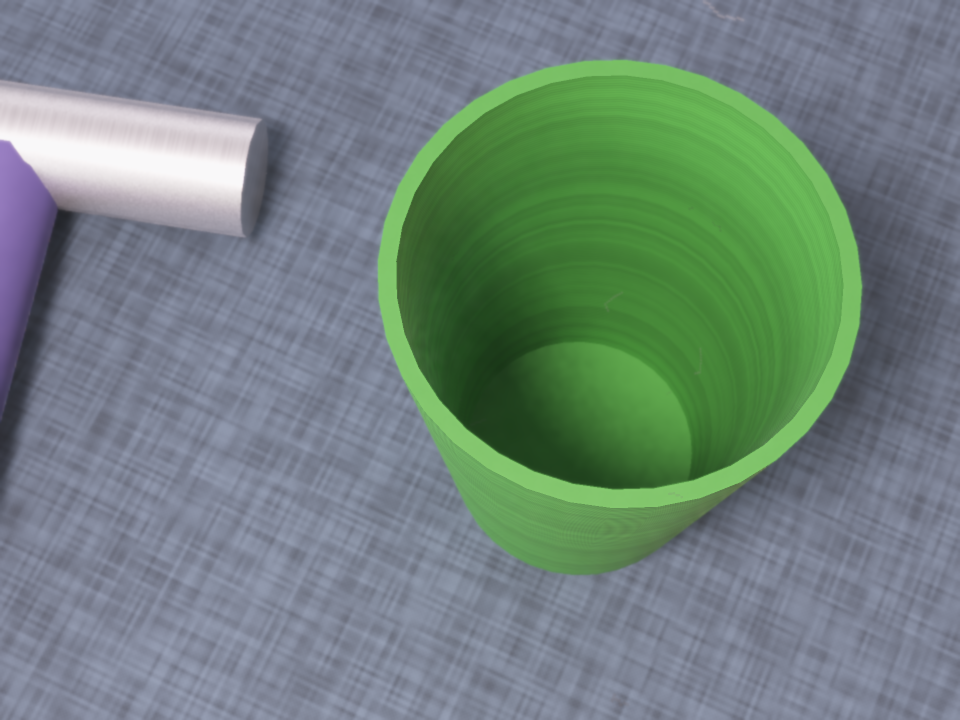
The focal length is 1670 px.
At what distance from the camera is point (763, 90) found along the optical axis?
401 millimetres

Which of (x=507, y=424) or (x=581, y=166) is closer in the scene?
(x=581, y=166)

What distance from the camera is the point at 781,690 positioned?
35.3 cm

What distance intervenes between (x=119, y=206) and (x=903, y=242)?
180mm

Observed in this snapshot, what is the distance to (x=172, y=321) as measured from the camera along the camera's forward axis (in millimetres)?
380

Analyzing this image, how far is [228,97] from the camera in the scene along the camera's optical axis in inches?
15.71

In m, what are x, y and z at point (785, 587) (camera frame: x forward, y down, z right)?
(0.360, 0.049, 0.066)

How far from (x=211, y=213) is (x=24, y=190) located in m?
0.041

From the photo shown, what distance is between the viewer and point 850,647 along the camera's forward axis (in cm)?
35.6

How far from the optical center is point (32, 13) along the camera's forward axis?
1.332ft

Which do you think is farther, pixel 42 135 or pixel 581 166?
pixel 42 135

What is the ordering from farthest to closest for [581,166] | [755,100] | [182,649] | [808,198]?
[755,100]
[182,649]
[581,166]
[808,198]

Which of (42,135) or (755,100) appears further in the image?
(755,100)

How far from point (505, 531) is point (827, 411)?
0.089 meters

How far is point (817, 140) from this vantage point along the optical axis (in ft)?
1.301

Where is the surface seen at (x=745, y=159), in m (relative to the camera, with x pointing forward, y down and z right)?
(0.292, -0.035, 0.046)

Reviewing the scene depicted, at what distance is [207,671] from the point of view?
1.159ft

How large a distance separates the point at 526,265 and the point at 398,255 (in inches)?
2.65

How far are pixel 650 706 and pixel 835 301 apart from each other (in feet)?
0.377

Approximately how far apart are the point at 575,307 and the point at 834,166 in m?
0.080

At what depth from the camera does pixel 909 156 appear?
39.5cm

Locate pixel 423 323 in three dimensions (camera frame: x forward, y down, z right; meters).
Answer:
(0.302, -0.007, -0.010)

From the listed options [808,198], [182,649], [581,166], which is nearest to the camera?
[808,198]
